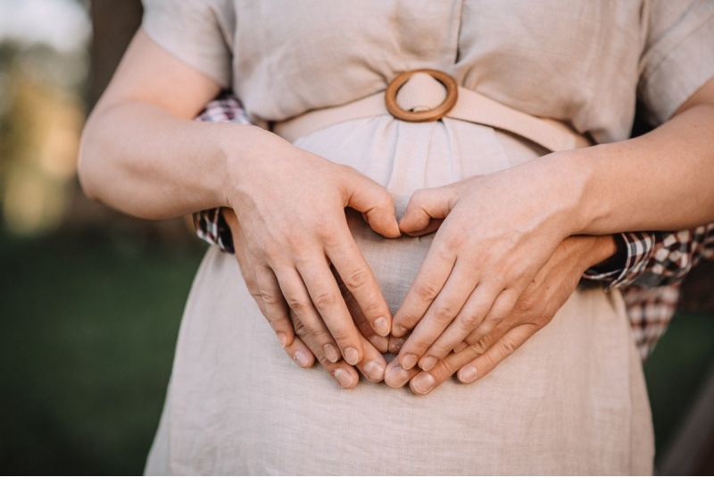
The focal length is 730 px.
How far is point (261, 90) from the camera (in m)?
0.610
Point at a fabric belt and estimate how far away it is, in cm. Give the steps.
Pixel: (441, 102)
Edge pixels: (275, 123), (591, 142)
Span in pixels = √((591 − 275)² + (142 − 123)²) = 317 px
Actual span ≈ 25.2 cm
Distance from the camera = focal length × actual span ÷ span in pixels = 730 × 25.2 ÷ 317 = 58.0 cm
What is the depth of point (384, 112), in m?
0.591
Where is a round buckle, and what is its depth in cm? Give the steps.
Pixel: (421, 113)
Edge pixels: (385, 102), (458, 93)
Span in pixels = √((458 − 385)² + (102 − 93)²) = 74 px
Actual span ≈ 5.8 cm
Distance from the camera = focal length × actual span ÷ span in pixels = 730 × 5.8 ÷ 74 = 57.2 cm
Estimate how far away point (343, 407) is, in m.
0.526
